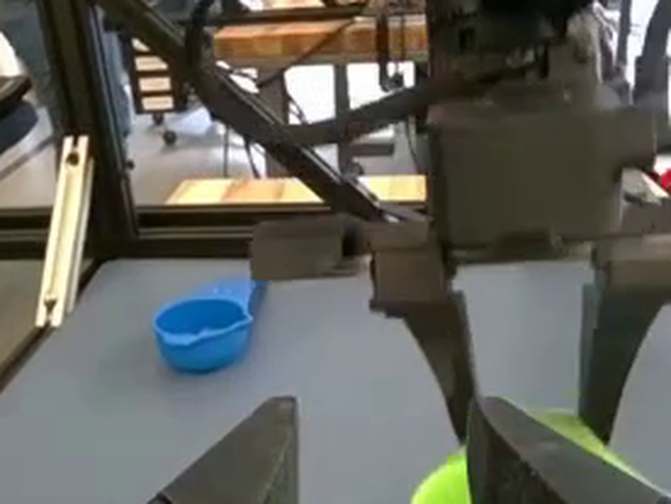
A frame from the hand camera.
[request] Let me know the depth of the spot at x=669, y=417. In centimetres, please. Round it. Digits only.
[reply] 41
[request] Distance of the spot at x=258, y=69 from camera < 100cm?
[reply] No
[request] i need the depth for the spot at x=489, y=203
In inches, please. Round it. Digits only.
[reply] 8
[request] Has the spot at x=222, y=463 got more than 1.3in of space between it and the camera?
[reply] Yes
